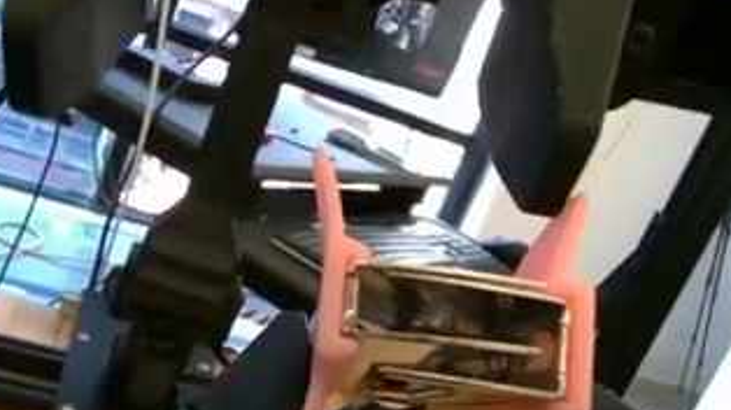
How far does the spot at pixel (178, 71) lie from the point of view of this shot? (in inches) 41.5
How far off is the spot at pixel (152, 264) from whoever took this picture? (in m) 0.515
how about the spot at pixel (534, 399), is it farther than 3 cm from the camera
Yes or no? yes
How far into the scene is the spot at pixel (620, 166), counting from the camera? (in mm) 3089
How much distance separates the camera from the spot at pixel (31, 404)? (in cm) 52.3
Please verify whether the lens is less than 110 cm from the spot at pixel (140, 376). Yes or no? yes
